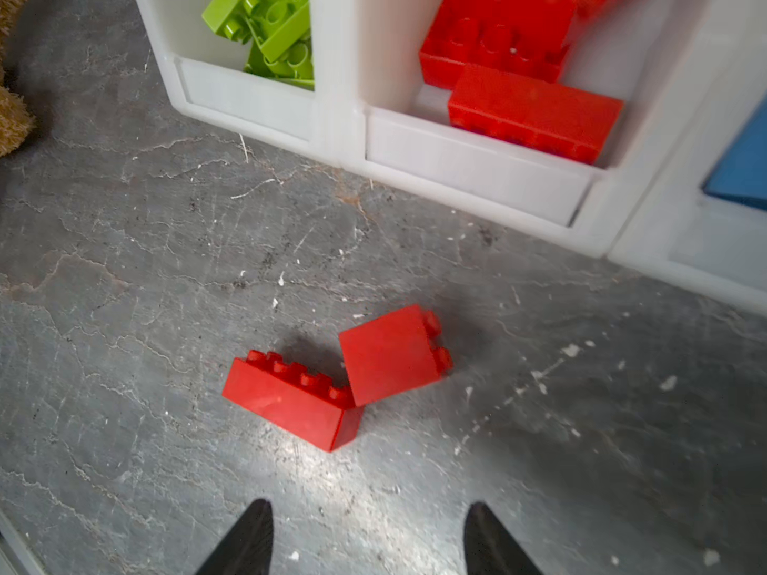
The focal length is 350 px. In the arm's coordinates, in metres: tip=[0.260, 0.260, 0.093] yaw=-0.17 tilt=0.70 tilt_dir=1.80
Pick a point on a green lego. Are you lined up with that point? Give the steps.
Green lego: pixel (281, 22)
Spot straight below the gripper: (429, 459)
Gap right in the image: about -0.061 m
Gap up in the image: about 0.197 m
Image right, in the arm's axes = (cos(yaw), sin(yaw)) = (cos(-0.17), sin(-0.17)) = (0.986, -0.169)
Image up, in the arm's axes = (-sin(yaw), cos(yaw)) = (0.169, 0.986)
Move = gap right * image right + gap up * image up = -0.061 * (0.986, -0.169) + 0.197 * (0.169, 0.986) = (-0.027, 0.205) m
New position = tip + move = (0.260, 0.260) + (-0.027, 0.205) = (0.233, 0.465) m
Distance to move = sqrt((-0.027)^2 + 0.205^2) = 0.207 m
Lined up (within 0.02 m)? 0.207 >= 0.02, so no
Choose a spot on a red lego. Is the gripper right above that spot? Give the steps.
Red lego: pixel (294, 397)
Spot straight below the gripper: (429, 459)
Gap right in the image: about -0.055 m
Gap up in the image: about 0.027 m
Image right, in the arm's axes = (cos(yaw), sin(yaw)) = (cos(-0.17), sin(-0.17)) = (0.986, -0.169)
Image up, in the arm's axes = (-sin(yaw), cos(yaw)) = (0.169, 0.986)
Move = gap right * image right + gap up * image up = -0.055 * (0.986, -0.169) + 0.027 * (0.169, 0.986) = (-0.050, 0.036) m
New position = tip + move = (0.260, 0.260) + (-0.050, 0.036) = (0.210, 0.296) m
Distance to move = sqrt((-0.050)^2 + 0.036^2) = 0.062 m
Lined up (within 0.02 m)? 0.062 >= 0.02, so no
